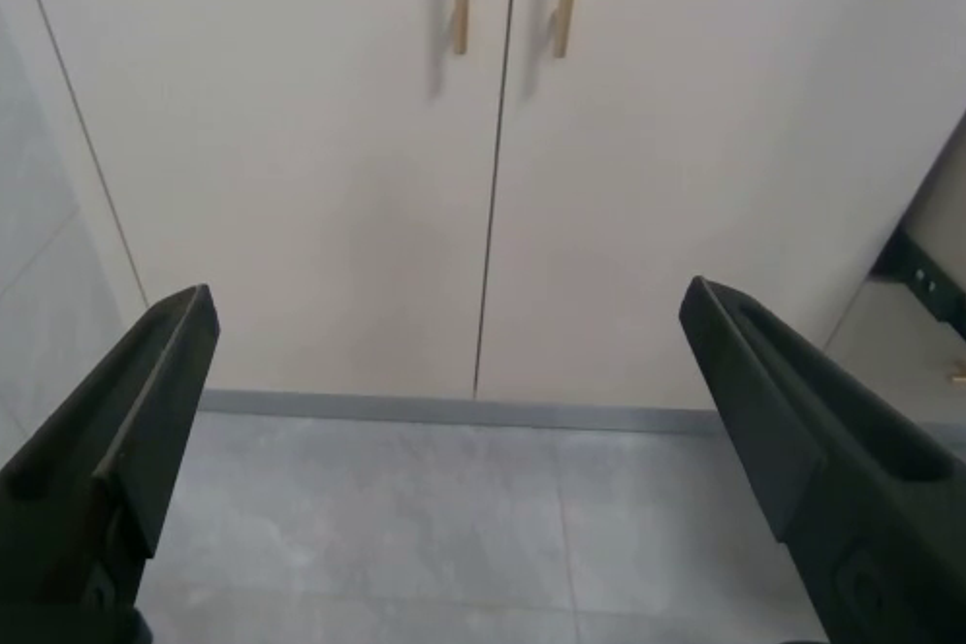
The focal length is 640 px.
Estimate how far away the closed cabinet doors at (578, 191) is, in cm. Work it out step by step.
True size ≈ 81.3 cm
Edges: (109, 191), (914, 191)
Size in pixels = 914 − 109 = 805 px
Depth = focal length × true size / size in pixels = 640 × 81.3 / 805 = 64.6 cm
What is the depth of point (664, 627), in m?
0.768
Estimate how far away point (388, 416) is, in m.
0.982
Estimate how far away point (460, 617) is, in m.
0.783
